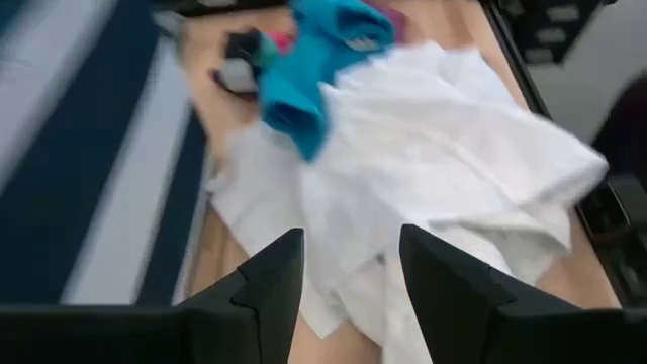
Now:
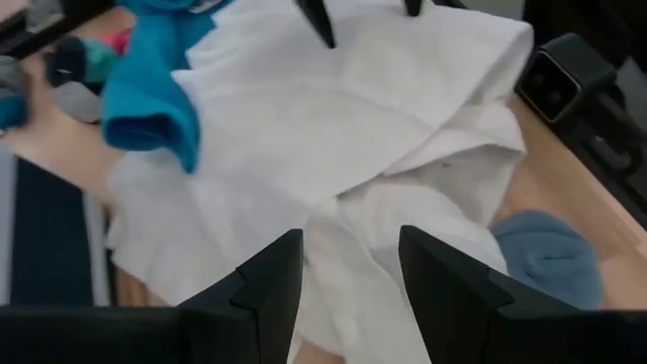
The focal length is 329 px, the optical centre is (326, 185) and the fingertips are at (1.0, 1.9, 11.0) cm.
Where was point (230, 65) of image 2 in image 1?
[375, 99]
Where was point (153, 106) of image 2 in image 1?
[306, 104]
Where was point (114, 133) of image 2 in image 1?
[268, 112]
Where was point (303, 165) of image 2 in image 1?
[408, 192]
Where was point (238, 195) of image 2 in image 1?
[343, 194]
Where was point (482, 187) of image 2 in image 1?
[526, 262]
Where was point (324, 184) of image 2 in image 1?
[420, 211]
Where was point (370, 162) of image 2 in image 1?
[457, 208]
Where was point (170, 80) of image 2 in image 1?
[316, 88]
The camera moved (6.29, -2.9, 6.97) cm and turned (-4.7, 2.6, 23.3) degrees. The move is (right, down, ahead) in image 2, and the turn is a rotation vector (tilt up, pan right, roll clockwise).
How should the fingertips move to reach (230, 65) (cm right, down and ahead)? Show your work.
Same point in image 1: (375, 99)
Lens distortion: small
With the camera's turn undone = (375, 99) rotated by (4.7, -2.6, -23.3) degrees = (317, 61)
Shift in x = 317 − 230 = 87 px
Pixels from centre = 317 − 326 = -9 px
Depth = (focal length × move right − pixels from centre × move ahead) / shift = (329 × 6.29 − (-9) × 6.97) / 87 = (2069.41 − (-62.73)) / 87 = 2132.14 / 87 = 24.5 cm
Right of the camera = (x − centre x) × depth / focal length = (230 − 326) × 24.5 / 329 = -7.1 cm
Down from the camera = (y − centre y) × depth / focal length = (65 − 185) × 24.5 / 329 = -8.9 cm
Offset = (right, down, depth) − fingertips = (-7.1, -8.9, 24.5) − (1.0, 1.9, 11.0) = (-8.1, -10.8, 13.5) cm
Would the fingertips close on that exact spot? no
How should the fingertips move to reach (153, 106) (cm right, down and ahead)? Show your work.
Same point in image 1: (306, 104)
Lens distortion: small
With the camera's turn undone = (306, 104) rotated by (4.7, -2.6, -23.3) degrees = (254, 93)
Shift in x = 254 − 153 = 101 px
Pixels from centre = 254 − 326 = -72 px
Depth = (focal length × move right − pixels from centre × move ahead) / shift = (329 × 6.29 − (-72) × 6.97) / 101 = (2069.41 − (-501.84)) / 101 = 2571.25 / 101 = 25.5 cm
Right of the camera = (x − centre x) × depth / focal length = (153 − 326) × 25.5 / 329 = -13.4 cm
Down from the camera = (y − centre y) × depth / focal length = (106 − 185) × 25.5 / 329 = -6.1 cm
Offset = (right, down, depth) − fingertips = (-13.4, -6.1, 25.5) − (1.0, 1.9, 11.0) = (-14.4, -8.0, 14.5) cm
Would the fingertips close on that exact spot? no
